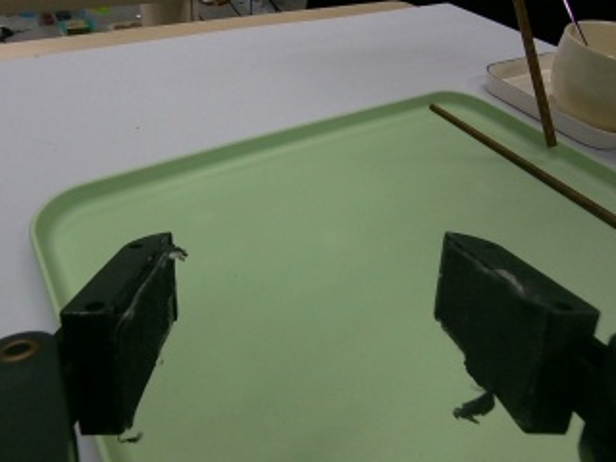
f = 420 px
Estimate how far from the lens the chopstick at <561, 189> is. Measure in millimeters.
317 millimeters.
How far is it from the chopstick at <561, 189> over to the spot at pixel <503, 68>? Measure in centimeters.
19.5 centimeters.
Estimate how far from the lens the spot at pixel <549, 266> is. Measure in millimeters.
261 millimeters.
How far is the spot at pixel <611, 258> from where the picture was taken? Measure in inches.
10.8 inches.
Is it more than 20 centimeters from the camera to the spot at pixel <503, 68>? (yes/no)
Yes.
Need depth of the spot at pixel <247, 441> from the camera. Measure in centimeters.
16.2 centimeters.
